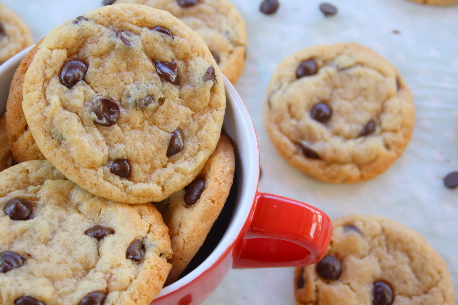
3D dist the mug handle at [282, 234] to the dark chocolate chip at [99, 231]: 2.6 inches.
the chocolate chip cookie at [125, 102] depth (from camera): 8.6 inches.
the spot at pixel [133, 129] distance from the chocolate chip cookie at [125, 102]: 0.4 inches.
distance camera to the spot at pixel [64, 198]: 8.6 inches.
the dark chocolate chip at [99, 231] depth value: 8.3 inches.
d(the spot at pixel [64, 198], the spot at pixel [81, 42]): 2.1 inches.
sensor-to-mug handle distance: 9.0 inches.
